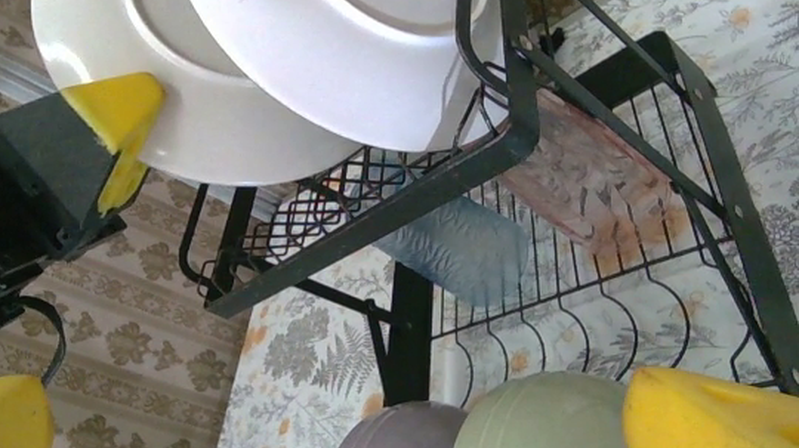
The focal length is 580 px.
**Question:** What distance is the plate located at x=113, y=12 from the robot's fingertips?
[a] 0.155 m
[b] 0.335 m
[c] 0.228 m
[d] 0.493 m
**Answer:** c

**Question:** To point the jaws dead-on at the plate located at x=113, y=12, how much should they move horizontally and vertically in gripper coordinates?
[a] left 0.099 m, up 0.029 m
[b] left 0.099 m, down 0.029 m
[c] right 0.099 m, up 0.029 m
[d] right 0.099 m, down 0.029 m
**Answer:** a

